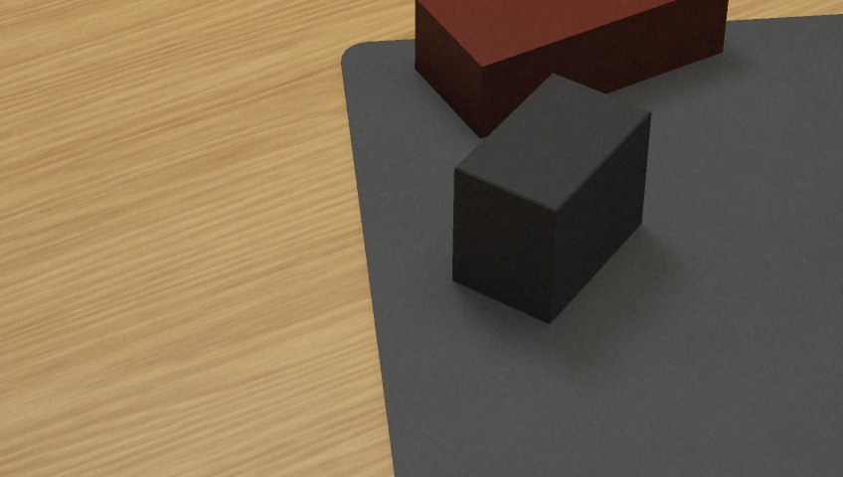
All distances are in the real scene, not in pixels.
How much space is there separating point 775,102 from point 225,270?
0.889 feet

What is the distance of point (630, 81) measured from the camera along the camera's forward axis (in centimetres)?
109.0

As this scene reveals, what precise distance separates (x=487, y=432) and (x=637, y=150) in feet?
0.463

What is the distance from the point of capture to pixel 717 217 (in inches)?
40.21

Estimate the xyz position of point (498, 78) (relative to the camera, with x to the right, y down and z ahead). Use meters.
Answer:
(0.034, -0.071, 1.043)

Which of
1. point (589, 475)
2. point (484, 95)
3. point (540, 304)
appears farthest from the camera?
point (484, 95)

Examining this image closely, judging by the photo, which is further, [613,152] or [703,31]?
[703,31]

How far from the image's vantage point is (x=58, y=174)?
104.5 centimetres

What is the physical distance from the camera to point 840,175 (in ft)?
3.422

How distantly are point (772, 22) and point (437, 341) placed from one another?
274mm

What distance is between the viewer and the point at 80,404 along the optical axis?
0.937 metres

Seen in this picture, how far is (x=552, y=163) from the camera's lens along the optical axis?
3.117 ft

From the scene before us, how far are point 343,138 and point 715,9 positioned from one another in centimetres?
18.3

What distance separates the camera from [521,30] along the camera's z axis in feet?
3.459

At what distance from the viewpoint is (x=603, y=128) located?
0.967 meters

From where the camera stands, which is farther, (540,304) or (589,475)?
(540,304)

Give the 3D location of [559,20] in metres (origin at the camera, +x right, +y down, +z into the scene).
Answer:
(0.062, -0.098, 1.060)
